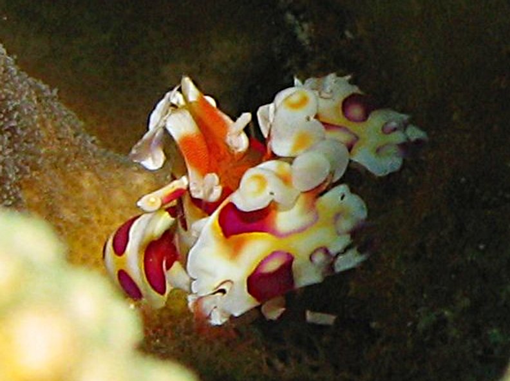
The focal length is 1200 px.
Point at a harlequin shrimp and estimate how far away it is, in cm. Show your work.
Pixel: (253, 198)
Edge pixels: (119, 283), (397, 113)
Apparent span = sqrt((397 - 119)**2 + (283 - 113)**2) = 326 px
Physical span ~ 4.0 cm
Distance from the camera = focal length * physical span / apparent span = 1200 * 4.0 / 326 = 14.7 cm
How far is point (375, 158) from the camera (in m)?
0.15
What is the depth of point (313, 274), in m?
0.14
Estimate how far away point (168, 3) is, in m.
0.18
